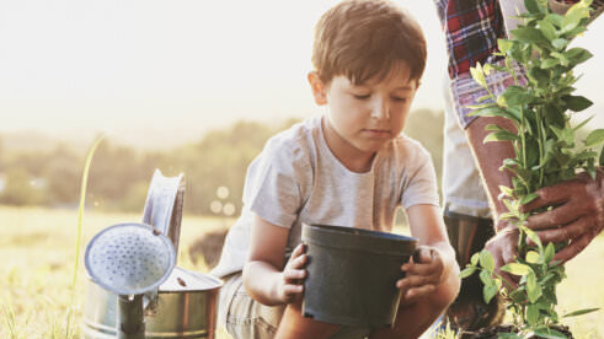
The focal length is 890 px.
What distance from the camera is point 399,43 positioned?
91.5 inches

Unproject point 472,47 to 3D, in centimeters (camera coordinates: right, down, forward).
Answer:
(47, -33, 239)

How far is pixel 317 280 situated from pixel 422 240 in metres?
0.57

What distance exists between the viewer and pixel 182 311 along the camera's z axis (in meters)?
2.03

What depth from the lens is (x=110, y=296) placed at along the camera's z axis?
2.01 metres

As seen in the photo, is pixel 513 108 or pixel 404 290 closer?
pixel 513 108

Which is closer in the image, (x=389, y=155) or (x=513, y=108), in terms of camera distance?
(x=513, y=108)

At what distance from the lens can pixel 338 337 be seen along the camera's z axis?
2438 millimetres

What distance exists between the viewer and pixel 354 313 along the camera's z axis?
1.98 metres

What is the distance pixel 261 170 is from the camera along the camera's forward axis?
2.52 metres

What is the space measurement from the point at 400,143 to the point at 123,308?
1.02m

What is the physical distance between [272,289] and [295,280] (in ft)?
0.42

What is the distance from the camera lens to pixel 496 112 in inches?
70.5

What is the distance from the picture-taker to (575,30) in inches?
65.1

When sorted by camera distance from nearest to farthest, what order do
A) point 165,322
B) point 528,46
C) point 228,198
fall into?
point 528,46, point 165,322, point 228,198

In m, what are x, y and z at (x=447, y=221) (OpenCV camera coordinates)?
(0.52, 0.19, 3.16)

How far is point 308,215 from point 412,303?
42cm

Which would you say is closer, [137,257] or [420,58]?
[137,257]

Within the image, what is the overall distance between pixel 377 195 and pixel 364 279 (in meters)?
0.63

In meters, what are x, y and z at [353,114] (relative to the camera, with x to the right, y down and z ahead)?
(0.14, -0.15, 2.40)

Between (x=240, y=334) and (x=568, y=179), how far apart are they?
1.17 metres

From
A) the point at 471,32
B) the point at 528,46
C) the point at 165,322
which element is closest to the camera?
the point at 528,46

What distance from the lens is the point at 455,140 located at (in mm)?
3195
